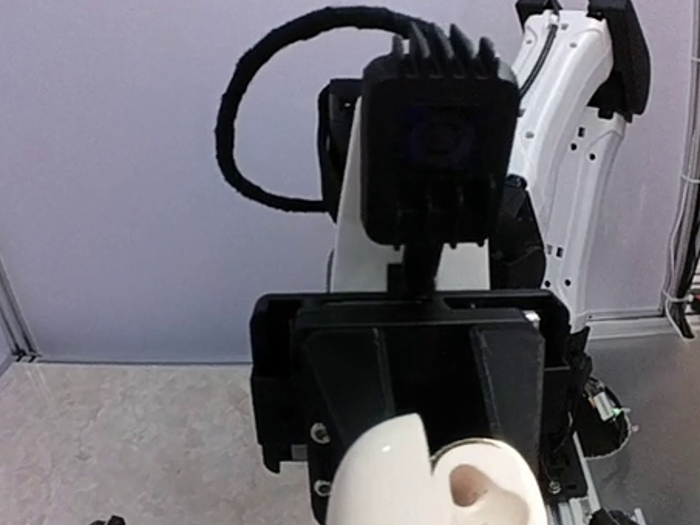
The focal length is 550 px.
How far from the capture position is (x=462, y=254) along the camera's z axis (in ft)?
0.561

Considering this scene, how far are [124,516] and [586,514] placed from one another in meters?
0.452

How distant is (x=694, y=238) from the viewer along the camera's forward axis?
2.037 feet

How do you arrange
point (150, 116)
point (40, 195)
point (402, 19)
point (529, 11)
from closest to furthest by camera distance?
point (402, 19) < point (529, 11) < point (150, 116) < point (40, 195)

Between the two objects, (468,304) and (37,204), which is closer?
(468,304)

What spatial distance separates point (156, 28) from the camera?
588mm

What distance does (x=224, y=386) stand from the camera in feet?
2.185

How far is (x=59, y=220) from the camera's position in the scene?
0.711 meters

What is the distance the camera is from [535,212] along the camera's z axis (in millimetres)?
292

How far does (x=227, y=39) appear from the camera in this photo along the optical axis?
590mm

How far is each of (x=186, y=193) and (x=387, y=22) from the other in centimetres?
59.0

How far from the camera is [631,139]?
1.977 ft

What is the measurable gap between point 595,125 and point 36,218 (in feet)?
2.396

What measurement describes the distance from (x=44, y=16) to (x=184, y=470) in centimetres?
58.6

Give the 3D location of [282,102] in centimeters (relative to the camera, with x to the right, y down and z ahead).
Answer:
(-8.0, -18.8, 62.2)

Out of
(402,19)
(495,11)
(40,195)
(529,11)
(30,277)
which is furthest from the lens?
(30,277)

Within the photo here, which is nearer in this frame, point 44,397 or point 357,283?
point 357,283

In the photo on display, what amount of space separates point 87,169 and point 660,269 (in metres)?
0.796

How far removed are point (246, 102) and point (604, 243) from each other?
48.8cm

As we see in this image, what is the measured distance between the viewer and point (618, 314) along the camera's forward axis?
70.3 centimetres

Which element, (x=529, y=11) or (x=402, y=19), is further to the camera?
(x=529, y=11)

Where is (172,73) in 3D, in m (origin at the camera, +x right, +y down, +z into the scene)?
(-0.214, -0.230, 0.612)

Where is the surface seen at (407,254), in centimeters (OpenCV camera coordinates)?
(1.6, -0.2, 15.2)
